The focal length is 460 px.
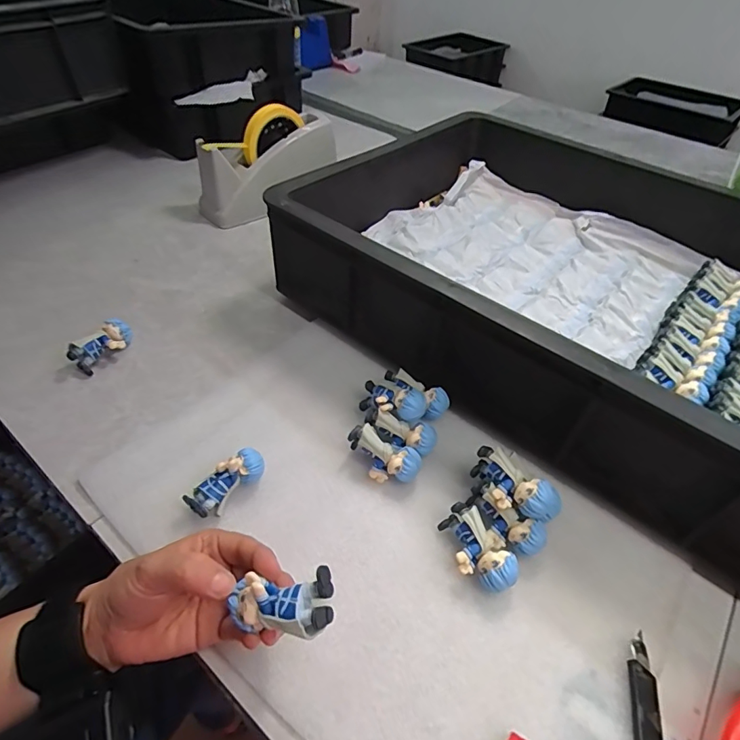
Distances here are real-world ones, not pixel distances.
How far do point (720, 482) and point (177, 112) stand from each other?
2.823 feet

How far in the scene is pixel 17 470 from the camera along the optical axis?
1000mm

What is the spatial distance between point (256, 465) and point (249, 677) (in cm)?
14.0

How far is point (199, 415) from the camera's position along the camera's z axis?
42.1 cm

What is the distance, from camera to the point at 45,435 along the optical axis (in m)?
0.40

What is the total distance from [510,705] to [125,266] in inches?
23.43

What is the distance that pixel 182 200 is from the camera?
2.272ft

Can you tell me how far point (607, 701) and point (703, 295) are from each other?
0.42 metres

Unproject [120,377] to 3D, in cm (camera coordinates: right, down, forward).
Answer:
(-24.4, 0.7, 45.1)

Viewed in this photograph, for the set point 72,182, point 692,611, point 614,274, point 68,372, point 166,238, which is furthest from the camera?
point 72,182

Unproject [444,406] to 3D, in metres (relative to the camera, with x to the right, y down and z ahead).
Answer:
(0.067, 0.033, 0.413)

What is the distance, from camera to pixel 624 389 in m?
0.30

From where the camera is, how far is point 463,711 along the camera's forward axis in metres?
0.27

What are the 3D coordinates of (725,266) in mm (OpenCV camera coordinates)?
(411, -119, 523)

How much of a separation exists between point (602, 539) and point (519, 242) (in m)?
0.38

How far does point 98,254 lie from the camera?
605mm

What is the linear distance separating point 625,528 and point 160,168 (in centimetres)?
83.6

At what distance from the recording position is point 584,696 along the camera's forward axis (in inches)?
11.04

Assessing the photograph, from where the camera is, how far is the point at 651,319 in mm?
490

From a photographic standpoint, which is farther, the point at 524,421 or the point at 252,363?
the point at 252,363

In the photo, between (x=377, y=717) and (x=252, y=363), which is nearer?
(x=377, y=717)

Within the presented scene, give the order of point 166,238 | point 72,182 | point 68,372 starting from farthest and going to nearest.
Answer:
1. point 72,182
2. point 166,238
3. point 68,372

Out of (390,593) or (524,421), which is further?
(524,421)
